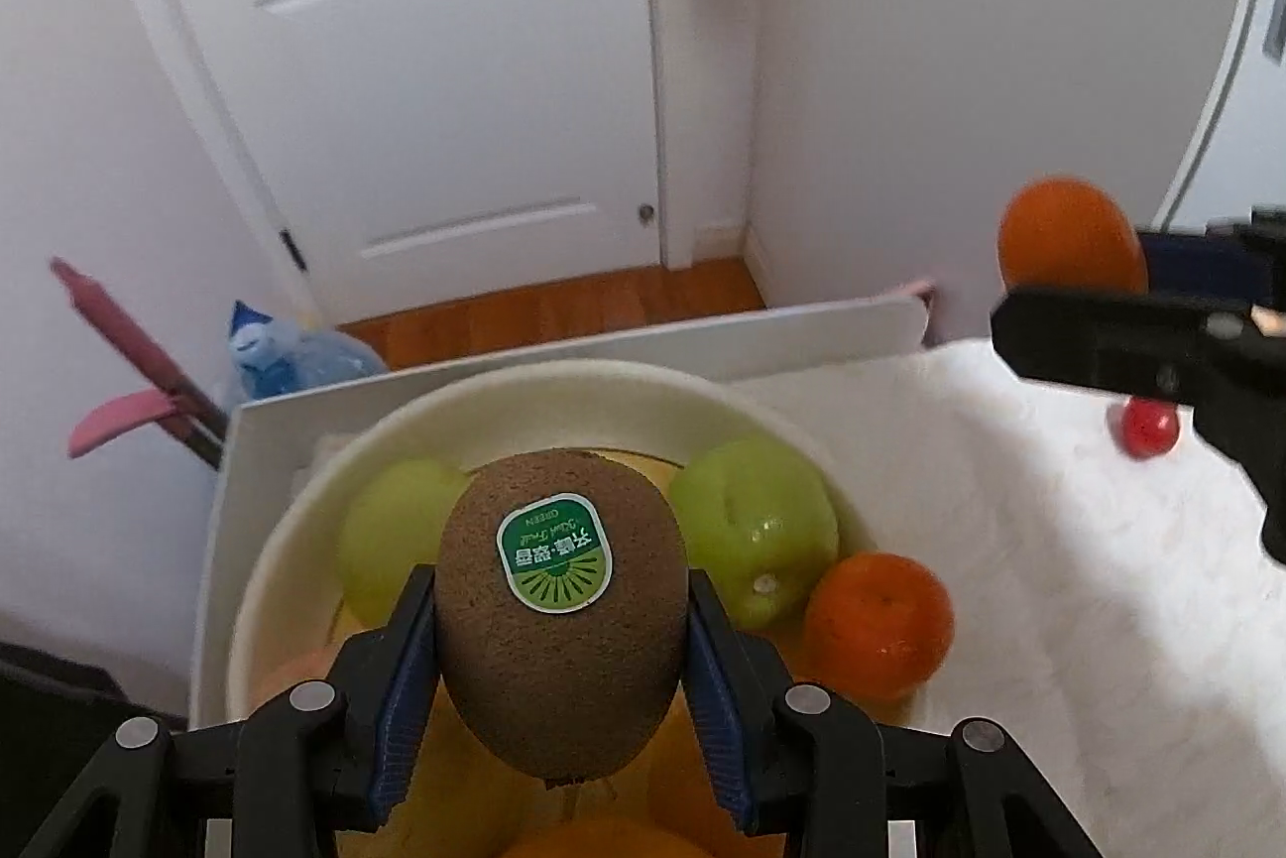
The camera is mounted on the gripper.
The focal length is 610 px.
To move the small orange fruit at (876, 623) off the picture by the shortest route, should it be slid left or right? right
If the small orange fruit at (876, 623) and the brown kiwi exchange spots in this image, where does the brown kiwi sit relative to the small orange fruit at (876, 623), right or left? right
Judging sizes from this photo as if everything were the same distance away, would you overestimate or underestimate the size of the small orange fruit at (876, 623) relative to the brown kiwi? underestimate
